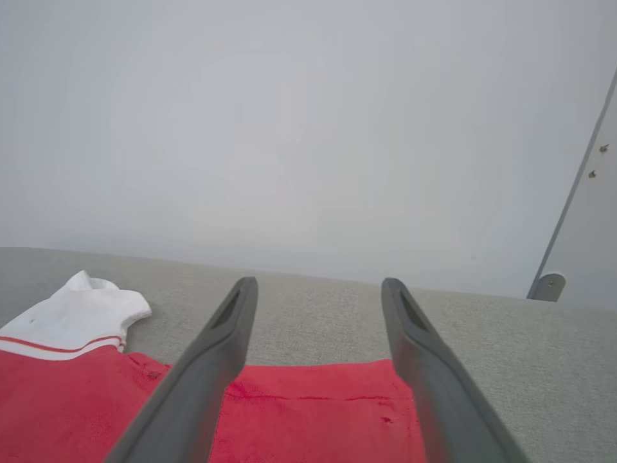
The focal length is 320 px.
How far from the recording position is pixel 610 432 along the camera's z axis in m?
0.213

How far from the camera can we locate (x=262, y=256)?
22.63 inches

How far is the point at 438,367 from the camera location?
0.233ft

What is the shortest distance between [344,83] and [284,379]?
0.354 m

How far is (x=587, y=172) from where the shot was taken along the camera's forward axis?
39.6cm

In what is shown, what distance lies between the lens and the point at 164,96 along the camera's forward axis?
1.509ft

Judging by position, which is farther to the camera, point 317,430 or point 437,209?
point 437,209

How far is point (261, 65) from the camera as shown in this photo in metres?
0.413

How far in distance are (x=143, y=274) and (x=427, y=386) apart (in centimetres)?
41.8

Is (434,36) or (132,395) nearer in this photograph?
(132,395)

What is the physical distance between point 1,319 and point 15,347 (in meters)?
0.074

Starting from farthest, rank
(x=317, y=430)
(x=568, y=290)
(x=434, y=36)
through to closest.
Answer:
(x=568, y=290), (x=434, y=36), (x=317, y=430)

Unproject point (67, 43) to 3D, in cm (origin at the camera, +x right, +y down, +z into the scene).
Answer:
(-34.4, -26.9, 43.8)

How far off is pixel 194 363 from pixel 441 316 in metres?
0.303

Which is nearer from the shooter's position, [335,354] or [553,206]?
[335,354]

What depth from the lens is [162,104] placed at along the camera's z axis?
0.468 m

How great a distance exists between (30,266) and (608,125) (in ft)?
2.622

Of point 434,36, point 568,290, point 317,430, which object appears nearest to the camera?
point 317,430

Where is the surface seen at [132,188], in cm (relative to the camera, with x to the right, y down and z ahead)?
(-30.8, -7.5, 55.0)

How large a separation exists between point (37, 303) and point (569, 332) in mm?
586

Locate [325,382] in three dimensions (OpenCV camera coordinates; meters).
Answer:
(0.014, 0.123, 0.254)

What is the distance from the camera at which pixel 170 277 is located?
402mm

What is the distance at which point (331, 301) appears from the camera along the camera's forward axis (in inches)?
13.67
